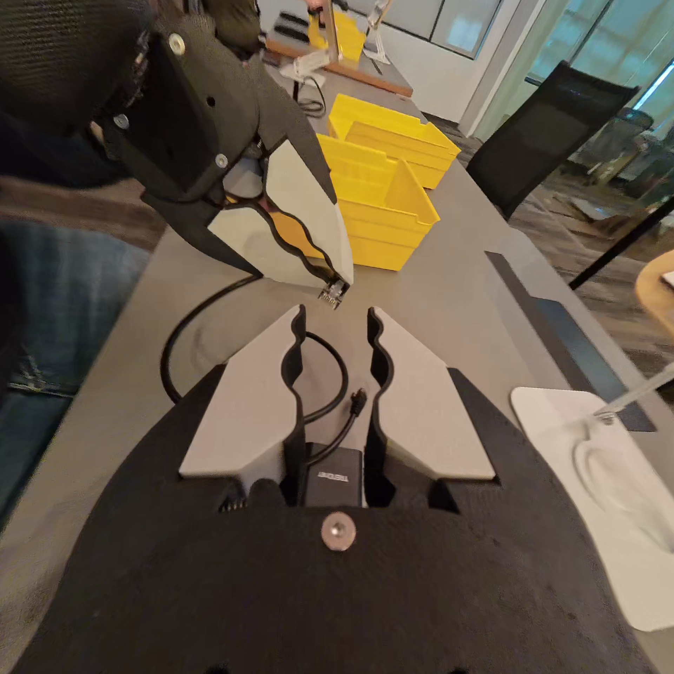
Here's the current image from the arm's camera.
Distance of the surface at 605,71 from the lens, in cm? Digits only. 411.3
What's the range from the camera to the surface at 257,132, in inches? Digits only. 5.6
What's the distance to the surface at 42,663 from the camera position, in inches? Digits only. 1.5
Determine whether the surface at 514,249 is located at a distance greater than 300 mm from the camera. yes
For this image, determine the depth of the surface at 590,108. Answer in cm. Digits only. 91.6
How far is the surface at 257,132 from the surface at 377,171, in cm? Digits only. 44.0
